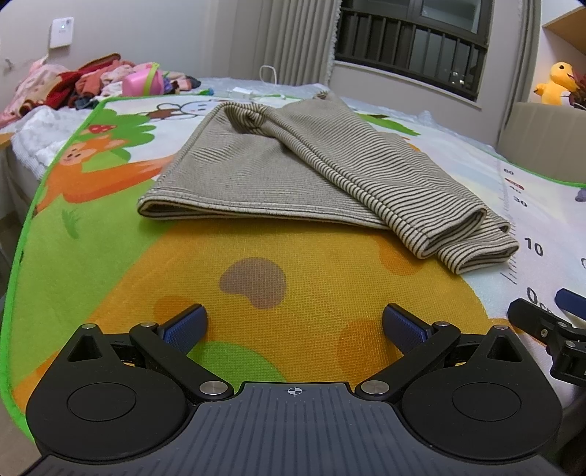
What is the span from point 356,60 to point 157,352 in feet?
8.184

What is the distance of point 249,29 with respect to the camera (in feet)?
5.736

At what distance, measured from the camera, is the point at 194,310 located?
119mm

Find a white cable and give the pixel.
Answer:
(274, 74)

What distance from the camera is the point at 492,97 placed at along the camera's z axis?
1.485 m

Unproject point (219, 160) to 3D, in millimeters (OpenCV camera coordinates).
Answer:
(-70, -77, 245)

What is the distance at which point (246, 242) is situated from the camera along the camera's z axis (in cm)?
17.4

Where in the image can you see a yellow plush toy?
(557, 84)

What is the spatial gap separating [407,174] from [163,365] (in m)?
0.241

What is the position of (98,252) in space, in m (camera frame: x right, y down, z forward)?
(-0.140, 0.008, 0.161)

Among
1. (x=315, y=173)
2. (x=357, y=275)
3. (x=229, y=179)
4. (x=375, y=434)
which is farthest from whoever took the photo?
(x=315, y=173)

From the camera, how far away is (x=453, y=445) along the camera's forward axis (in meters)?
0.036

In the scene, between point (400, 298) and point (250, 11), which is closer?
point (400, 298)

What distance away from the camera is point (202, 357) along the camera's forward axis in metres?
0.122

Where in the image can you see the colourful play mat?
(293, 264)

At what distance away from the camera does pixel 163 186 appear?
181 mm

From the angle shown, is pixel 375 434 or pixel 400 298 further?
pixel 400 298

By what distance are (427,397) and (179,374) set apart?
64mm

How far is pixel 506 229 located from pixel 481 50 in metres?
2.308

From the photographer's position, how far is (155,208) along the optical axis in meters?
0.176
